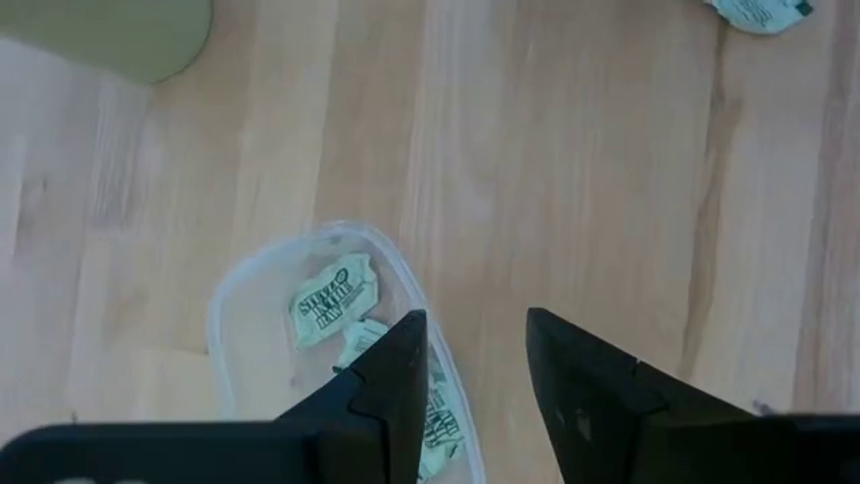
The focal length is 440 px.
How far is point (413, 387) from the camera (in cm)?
7.8
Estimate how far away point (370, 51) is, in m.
0.226
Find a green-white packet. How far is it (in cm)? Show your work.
Location: (336, 297)
Edge pixels: (293, 322), (374, 273)
Size in pixels = √((374 - 293)² + (322 - 273)²) = 95 px
True size ≈ 4.9 cm
Depth = focal length · true size / size in pixels = 440 · 4.9 / 95 = 22.7 cm
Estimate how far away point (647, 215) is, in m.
0.202
